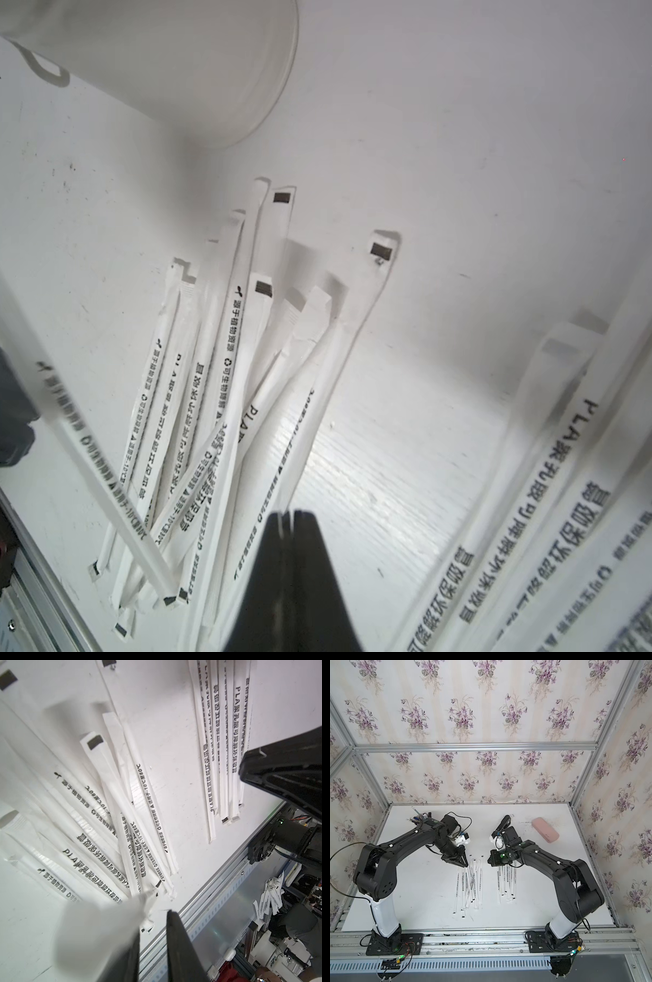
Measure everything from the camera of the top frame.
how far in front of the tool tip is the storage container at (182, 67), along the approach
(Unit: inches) 4.5 inches
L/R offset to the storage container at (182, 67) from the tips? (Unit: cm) Left: 4.3 centimeters
